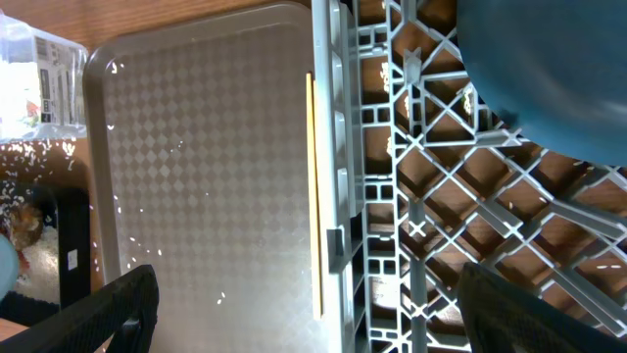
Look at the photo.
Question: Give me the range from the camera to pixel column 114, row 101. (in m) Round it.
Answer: 0.38 metres.

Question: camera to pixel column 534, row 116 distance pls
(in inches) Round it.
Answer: 7 inches.

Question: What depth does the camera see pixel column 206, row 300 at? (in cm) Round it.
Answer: 36 centimetres.

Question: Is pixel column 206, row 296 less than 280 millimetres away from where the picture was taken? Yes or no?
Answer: No.

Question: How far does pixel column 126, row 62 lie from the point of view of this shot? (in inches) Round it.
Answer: 14 inches.

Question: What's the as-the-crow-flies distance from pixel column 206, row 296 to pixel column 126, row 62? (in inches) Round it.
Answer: 11 inches.

